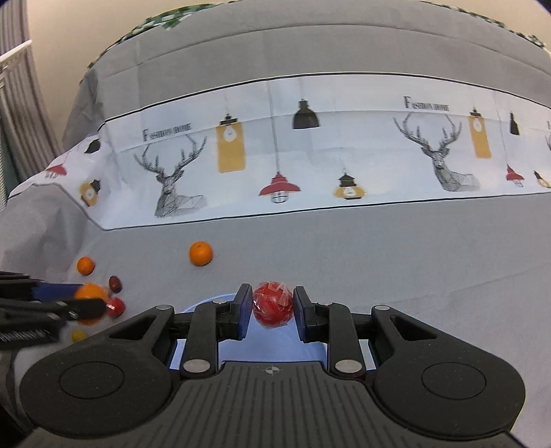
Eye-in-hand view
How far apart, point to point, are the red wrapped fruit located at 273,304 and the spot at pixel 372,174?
44.2 centimetres
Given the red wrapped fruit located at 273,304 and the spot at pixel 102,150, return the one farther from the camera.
The spot at pixel 102,150
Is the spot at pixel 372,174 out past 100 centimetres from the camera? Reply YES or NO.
NO
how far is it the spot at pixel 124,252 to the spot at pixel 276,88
46.0 centimetres
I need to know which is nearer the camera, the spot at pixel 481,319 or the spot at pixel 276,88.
The spot at pixel 481,319
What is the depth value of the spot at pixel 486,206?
39.4 centimetres
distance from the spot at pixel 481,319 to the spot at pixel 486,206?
28.9 centimetres
